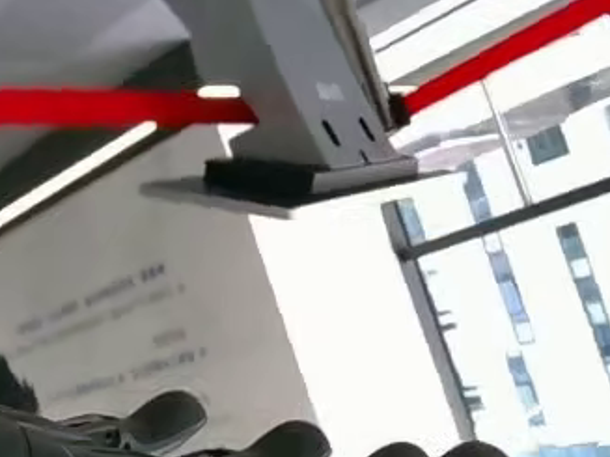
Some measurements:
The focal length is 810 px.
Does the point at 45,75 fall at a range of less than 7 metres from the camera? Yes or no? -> yes
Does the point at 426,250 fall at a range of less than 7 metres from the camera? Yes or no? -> yes
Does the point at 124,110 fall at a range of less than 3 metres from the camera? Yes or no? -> yes
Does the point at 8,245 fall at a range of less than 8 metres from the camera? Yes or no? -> yes
